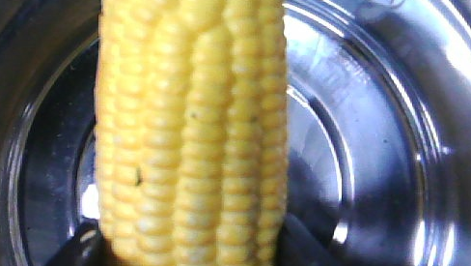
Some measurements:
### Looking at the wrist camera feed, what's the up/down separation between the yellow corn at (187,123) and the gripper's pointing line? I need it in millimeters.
up by 41

